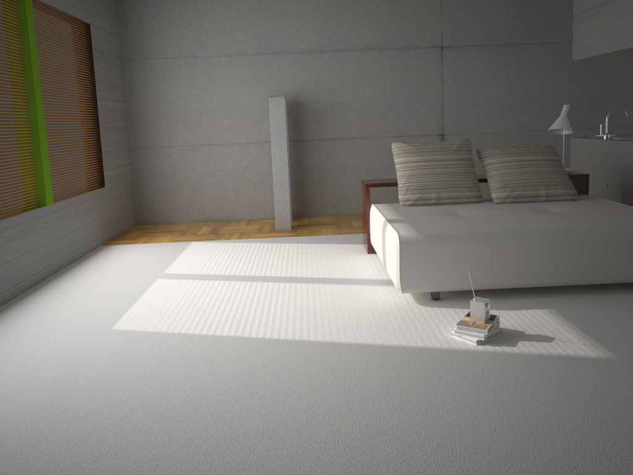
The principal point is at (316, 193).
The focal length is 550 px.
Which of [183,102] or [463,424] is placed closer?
[463,424]

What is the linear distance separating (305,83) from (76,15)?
2998 millimetres

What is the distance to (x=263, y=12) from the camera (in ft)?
24.7

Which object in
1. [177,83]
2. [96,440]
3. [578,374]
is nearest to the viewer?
[96,440]

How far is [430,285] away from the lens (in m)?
3.94

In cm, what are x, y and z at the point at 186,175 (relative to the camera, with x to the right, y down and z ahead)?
(-185, -25, 778)

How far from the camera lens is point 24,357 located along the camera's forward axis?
10.9 feet

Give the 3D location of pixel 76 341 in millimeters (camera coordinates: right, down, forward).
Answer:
(-1554, 957, 3537)

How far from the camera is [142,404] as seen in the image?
8.83 feet

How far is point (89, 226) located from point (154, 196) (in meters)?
1.68

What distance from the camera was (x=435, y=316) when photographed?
3.71 meters

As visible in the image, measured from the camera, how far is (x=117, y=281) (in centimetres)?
492

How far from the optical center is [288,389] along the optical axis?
9.14ft

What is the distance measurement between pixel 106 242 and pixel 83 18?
2.63 meters

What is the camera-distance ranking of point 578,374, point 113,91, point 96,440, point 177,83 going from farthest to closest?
point 177,83, point 113,91, point 578,374, point 96,440

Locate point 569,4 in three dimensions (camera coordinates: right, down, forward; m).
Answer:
(3.52, -2.63, 7.60)

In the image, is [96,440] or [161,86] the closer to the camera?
[96,440]

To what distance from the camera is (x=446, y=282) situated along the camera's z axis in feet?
12.9

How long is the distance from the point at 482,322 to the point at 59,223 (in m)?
4.16

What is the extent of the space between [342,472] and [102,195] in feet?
17.5

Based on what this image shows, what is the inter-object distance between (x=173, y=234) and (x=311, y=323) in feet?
12.4

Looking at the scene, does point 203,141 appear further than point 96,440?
Yes

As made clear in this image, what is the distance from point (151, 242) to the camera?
6525 millimetres
